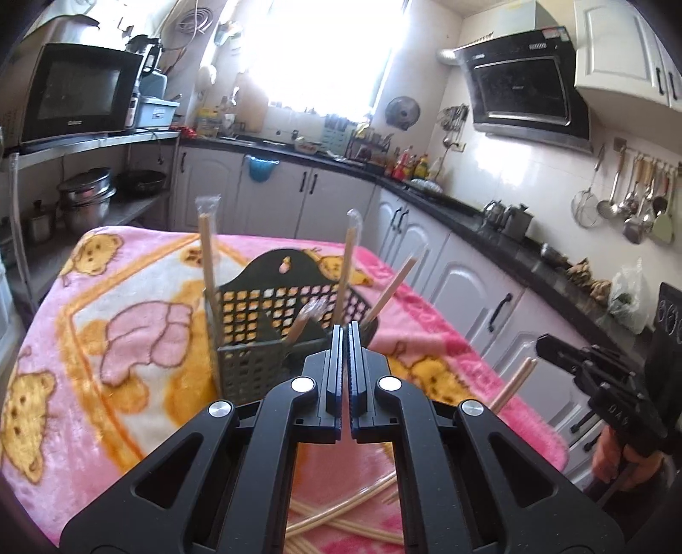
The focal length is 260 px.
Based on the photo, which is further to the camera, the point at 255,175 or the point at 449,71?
the point at 449,71

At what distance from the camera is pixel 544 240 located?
967 millimetres

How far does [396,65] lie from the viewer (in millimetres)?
1654

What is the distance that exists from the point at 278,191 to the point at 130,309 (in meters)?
1.290

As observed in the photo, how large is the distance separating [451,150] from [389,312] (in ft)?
5.630

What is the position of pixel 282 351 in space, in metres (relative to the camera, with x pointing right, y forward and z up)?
(-0.052, 0.224, -0.072)

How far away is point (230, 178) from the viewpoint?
1375mm

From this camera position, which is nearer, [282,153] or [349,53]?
[282,153]

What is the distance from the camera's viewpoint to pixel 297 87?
5.569 feet

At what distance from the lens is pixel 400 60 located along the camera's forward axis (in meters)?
1.634

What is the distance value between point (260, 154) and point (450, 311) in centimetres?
126.0

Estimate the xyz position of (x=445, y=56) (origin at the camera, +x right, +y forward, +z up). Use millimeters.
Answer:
(885, 1519, 1807)

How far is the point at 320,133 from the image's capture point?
1841 millimetres

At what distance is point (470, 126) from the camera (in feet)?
4.941

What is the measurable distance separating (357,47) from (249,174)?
1516 millimetres

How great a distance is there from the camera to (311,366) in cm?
9.3

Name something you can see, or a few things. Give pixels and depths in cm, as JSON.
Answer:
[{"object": "pink bear blanket", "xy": [128, 341], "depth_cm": 25.5}, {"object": "dark slotted utensil holder", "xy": [256, 354], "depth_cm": 21.2}]
